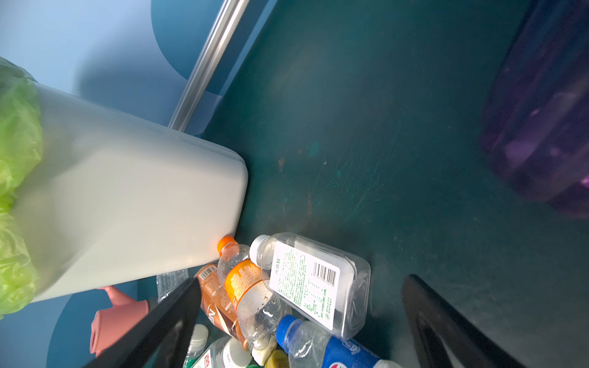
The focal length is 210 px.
[INFO] TCP approach offset of the white-labelled bottle near (306, 280) (centimetres): 8
